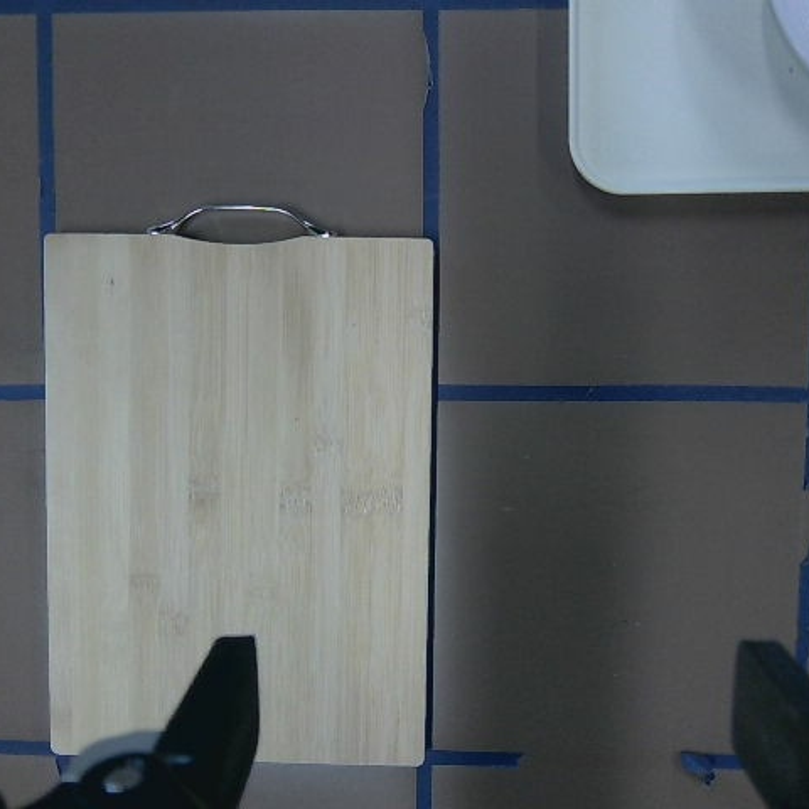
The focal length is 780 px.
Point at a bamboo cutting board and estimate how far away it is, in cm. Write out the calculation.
Location: (236, 417)
Endpoints: (47, 496), (428, 502)
Apparent size = √((428 - 47)² + (502 - 496)²) = 381 px
True size ≈ 24.2 cm
Depth = focal length · true size / apparent size = 780 · 24.2 / 381 = 49.5 cm
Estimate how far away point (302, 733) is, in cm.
49.8
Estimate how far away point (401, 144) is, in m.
0.482
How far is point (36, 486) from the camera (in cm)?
50.5
